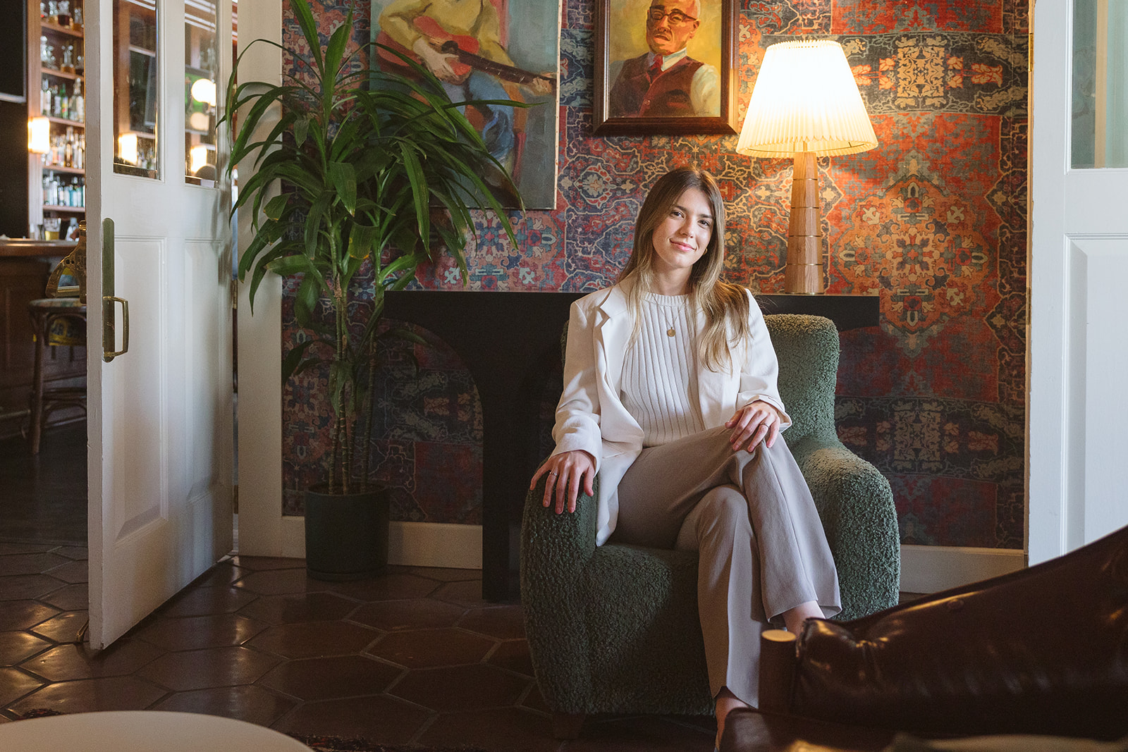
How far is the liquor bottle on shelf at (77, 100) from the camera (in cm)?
680.1
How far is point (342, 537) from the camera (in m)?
3.076
